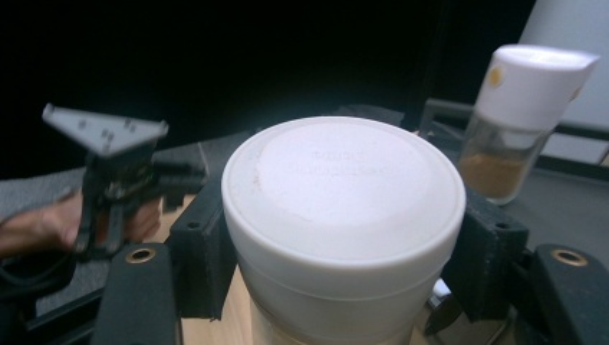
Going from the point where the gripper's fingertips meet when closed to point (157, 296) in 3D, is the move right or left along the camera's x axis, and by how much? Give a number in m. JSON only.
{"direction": "left", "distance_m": 0.036}

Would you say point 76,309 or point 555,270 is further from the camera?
point 76,309

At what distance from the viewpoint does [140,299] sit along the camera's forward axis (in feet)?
0.188

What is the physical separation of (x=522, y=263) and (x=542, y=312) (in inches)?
0.55

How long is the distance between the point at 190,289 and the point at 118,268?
20 mm

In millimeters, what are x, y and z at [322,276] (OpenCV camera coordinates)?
(4, 21, 62)

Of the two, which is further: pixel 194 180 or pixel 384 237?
pixel 194 180

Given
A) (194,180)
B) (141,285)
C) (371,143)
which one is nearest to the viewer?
(141,285)

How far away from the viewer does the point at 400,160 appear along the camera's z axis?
0.086 m

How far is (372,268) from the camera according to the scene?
2.38 inches

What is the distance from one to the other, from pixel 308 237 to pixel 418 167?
38 millimetres

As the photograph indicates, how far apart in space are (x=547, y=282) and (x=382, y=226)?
0.109 ft

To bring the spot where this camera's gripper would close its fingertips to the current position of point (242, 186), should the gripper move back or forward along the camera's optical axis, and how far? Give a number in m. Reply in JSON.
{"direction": "back", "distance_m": 0.034}

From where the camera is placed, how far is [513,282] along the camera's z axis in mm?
74

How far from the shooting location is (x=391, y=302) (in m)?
0.068

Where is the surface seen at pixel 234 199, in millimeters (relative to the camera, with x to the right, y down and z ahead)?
(-17, 6, 75)

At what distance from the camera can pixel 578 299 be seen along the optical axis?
0.056 m

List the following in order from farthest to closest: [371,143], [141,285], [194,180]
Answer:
[194,180] > [371,143] > [141,285]

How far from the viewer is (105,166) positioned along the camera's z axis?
0.917 feet

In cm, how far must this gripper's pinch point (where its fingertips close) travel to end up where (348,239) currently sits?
4.8

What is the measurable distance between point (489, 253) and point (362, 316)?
0.035 meters

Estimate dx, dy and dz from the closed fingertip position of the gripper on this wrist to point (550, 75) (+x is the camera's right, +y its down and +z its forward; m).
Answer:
(0.187, -0.084, 0.134)

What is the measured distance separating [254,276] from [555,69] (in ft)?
0.951

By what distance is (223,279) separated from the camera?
0.086m

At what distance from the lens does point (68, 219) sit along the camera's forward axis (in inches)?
12.55

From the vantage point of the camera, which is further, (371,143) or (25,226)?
(25,226)

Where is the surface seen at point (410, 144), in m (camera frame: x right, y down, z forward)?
(0.031, -0.008, 0.092)
